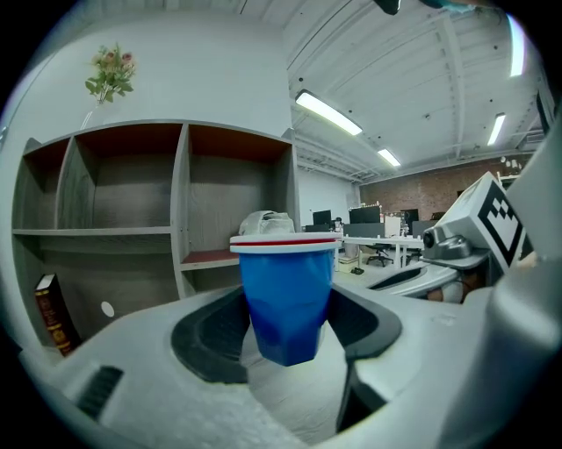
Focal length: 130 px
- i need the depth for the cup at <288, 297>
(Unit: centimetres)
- 5.7 cm.
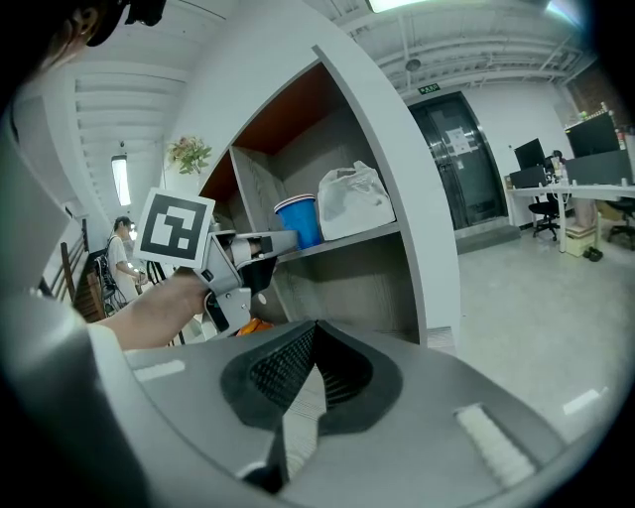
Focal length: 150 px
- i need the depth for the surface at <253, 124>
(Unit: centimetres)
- 23.6 cm.
